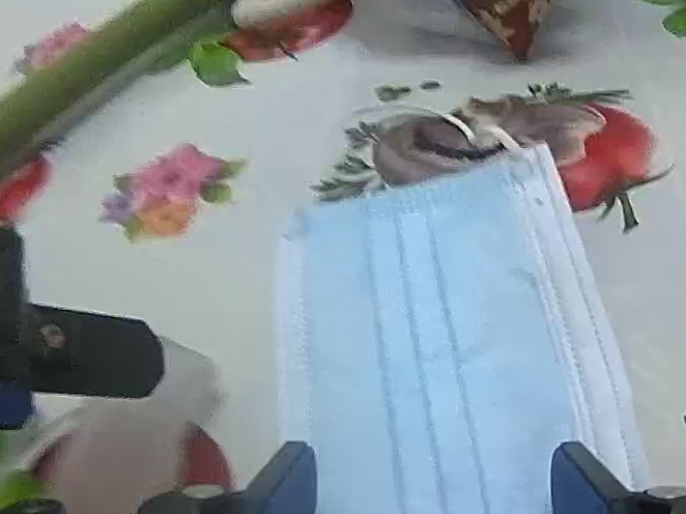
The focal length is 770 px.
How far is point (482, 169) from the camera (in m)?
0.270
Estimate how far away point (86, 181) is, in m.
0.302
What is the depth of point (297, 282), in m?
0.245
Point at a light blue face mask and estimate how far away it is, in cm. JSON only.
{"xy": [439, 323], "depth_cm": 22.5}
